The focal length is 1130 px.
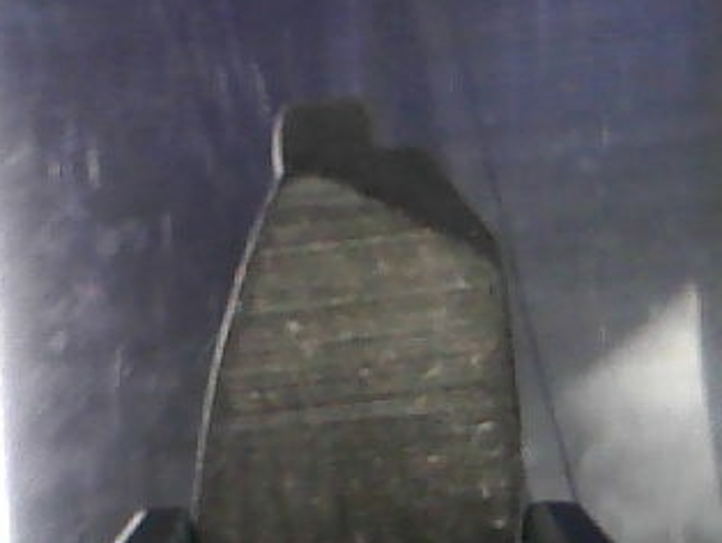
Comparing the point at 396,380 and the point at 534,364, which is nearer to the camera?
the point at 396,380

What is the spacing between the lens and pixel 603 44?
12.08 inches

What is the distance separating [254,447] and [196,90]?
0.623ft

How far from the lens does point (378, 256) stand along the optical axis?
0.118 meters

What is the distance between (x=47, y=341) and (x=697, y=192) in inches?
6.58

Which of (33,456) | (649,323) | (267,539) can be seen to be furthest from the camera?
(649,323)

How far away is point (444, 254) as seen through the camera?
4.62 inches

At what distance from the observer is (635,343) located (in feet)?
0.920

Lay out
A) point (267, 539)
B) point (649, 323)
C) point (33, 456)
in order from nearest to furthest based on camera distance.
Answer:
point (267, 539) < point (33, 456) < point (649, 323)

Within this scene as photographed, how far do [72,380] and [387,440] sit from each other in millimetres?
164

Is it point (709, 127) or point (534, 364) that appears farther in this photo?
point (709, 127)

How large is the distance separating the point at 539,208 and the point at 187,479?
0.110 m

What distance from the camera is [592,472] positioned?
26.9 centimetres

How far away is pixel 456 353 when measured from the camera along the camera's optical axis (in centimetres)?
11.7

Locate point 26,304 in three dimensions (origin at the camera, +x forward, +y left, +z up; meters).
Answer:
(0.270, 0.079, -0.008)

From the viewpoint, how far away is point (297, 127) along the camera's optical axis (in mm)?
124

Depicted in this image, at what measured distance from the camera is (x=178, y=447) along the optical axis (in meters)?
0.262

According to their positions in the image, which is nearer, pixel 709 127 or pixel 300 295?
pixel 300 295

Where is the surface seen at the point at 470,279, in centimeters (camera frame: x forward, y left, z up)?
(11.7, -1.1, -0.1)

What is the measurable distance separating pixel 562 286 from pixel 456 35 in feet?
0.241

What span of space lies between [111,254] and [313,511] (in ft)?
0.562

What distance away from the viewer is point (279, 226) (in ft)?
0.385

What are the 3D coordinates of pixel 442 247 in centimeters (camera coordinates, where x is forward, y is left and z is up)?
(11.7, -0.8, 0.2)
